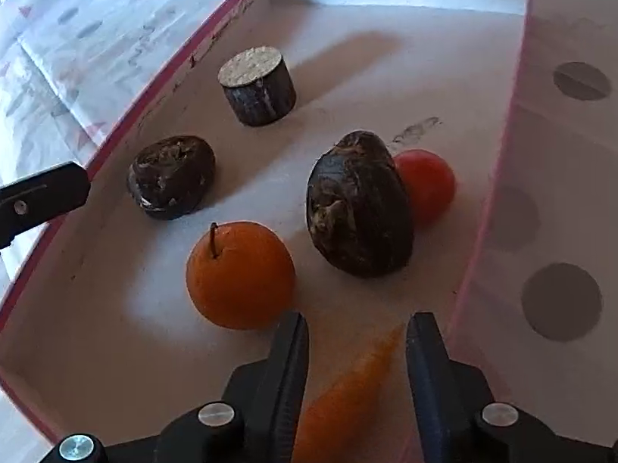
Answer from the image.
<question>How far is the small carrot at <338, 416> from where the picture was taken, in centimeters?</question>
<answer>About 13.5 centimeters.</answer>
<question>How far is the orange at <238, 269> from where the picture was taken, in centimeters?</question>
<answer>About 14.6 centimeters.</answer>
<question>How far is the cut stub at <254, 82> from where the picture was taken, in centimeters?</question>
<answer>About 21.1 centimeters.</answer>
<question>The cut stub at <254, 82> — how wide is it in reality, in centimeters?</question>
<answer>About 3.3 centimeters.</answer>
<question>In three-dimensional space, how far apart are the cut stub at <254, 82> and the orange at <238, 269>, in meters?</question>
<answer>About 0.102 meters.</answer>
